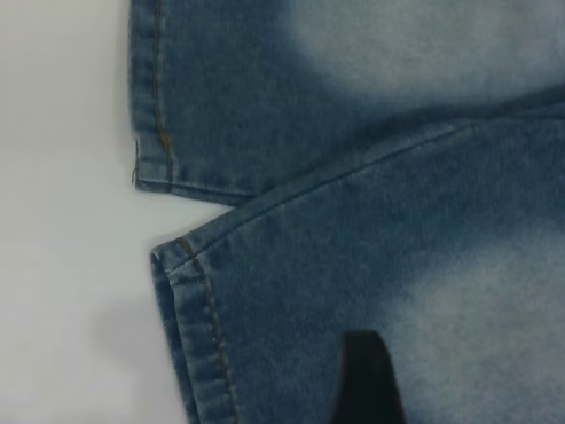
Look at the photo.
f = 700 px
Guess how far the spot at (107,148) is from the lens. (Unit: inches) ~11.7 in
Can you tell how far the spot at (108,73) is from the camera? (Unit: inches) ~12.1 in
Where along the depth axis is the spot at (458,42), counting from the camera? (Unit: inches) ~12.6 in
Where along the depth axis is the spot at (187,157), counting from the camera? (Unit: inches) ~11.6 in
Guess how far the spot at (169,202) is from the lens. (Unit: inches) ~11.6 in
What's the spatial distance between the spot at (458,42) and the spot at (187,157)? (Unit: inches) ~5.3 in
